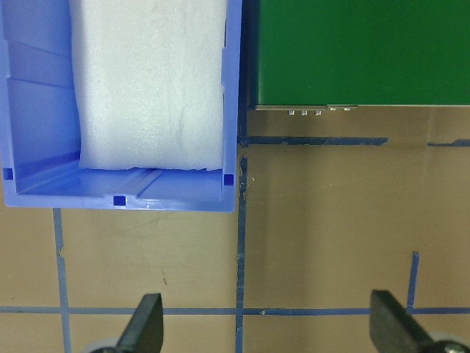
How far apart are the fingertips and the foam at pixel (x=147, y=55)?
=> 12.3 inches
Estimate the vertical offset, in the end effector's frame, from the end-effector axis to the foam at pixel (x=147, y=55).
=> 6.6 inches up
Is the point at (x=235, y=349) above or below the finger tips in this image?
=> below
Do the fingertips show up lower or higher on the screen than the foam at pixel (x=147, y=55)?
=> lower
